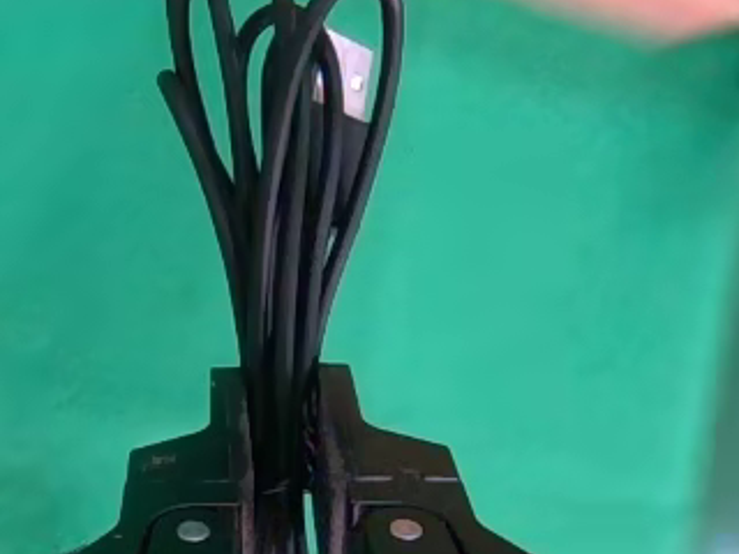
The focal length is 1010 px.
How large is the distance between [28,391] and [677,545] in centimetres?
35.2

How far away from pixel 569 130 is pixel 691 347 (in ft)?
0.437

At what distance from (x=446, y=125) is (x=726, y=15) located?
0.141 meters

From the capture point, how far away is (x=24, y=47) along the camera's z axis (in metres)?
0.404

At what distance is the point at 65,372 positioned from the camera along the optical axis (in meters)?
0.409

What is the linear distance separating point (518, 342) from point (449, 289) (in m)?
0.047

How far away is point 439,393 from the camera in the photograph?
48.7cm

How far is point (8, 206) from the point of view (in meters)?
0.400

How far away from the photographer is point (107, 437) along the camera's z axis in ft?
1.368

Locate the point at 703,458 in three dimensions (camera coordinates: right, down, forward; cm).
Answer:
(17.5, 9.7, 55.5)

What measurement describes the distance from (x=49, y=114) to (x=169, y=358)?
4.45 inches

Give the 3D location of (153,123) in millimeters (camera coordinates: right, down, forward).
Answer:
(-92, -64, 426)

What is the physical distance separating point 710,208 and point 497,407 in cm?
15.5

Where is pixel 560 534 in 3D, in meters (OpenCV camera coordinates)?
(0.096, 0.131, 0.518)

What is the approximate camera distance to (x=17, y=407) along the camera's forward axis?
1.315 ft

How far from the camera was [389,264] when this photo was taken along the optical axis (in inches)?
18.71

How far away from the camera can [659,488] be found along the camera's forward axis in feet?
1.786

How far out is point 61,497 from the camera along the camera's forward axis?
16.08 inches
